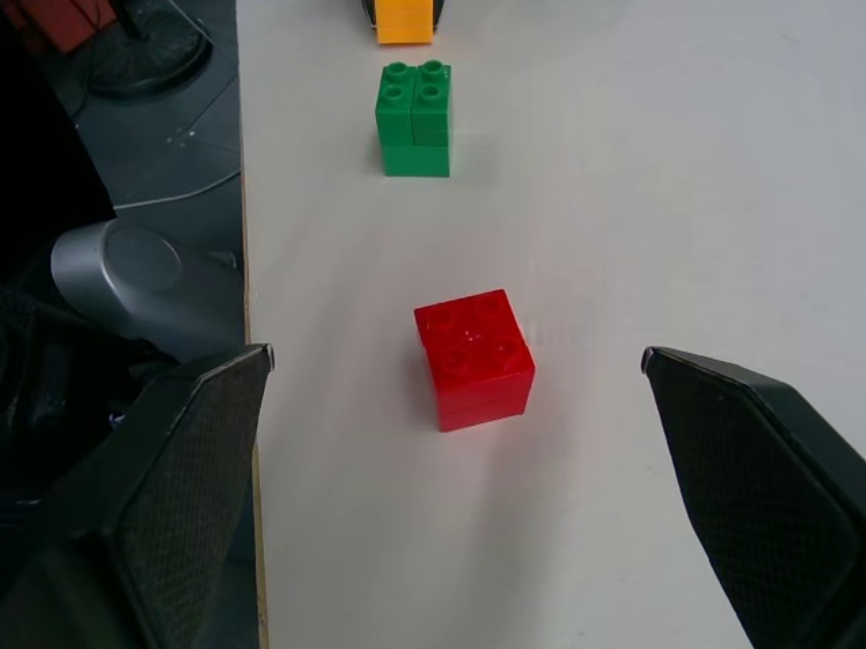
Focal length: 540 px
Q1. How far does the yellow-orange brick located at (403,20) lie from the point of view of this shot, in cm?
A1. 28.8 centimetres

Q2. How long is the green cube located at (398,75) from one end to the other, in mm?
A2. 36 millimetres

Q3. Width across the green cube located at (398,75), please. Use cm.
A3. 1.5 centimetres

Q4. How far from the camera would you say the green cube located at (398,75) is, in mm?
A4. 223 millimetres

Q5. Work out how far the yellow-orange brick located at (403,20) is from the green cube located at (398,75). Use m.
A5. 0.089 metres

